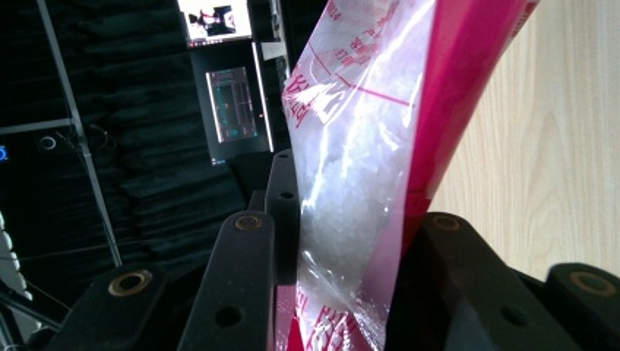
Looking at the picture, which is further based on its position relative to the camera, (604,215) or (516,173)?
(516,173)

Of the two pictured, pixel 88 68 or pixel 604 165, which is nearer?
pixel 604 165

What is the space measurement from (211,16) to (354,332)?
190.0 centimetres

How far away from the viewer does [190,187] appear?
226.0 centimetres

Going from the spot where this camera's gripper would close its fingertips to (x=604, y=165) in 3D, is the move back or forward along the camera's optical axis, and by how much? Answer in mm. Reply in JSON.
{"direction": "forward", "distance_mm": 83}

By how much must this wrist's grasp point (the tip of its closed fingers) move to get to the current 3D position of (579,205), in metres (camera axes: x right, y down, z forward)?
(0.176, 0.019, 0.105)

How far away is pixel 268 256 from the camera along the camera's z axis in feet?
0.213

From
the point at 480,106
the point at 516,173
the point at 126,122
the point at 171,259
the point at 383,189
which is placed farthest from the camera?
the point at 171,259

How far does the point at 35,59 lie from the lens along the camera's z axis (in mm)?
2006

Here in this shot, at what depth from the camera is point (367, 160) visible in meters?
0.068

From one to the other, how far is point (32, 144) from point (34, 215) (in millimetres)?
510

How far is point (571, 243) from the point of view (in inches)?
8.99

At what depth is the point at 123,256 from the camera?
7.692 ft

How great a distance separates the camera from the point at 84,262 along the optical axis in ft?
7.644

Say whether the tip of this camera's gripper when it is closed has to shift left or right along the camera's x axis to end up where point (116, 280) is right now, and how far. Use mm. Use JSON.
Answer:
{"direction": "left", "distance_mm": 46}

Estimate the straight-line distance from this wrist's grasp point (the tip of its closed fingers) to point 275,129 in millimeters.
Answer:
1707

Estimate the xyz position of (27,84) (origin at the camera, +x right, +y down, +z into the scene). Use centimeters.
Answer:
(-182.5, -59.2, 203.4)

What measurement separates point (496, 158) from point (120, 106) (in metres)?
2.369

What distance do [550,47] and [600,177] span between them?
0.093 m

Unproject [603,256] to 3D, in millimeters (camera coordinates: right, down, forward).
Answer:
(192, 53, 206)

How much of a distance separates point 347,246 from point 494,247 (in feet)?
1.007

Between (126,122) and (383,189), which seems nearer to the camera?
(383,189)

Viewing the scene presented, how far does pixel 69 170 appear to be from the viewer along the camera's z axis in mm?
2173

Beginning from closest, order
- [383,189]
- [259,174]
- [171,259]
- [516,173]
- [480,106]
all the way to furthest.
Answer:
[383,189] < [516,173] < [480,106] < [259,174] < [171,259]

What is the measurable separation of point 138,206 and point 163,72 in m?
0.963

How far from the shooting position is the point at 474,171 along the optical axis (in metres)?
0.331

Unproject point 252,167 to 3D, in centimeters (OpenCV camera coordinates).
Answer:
(-34.4, -4.9, 190.4)
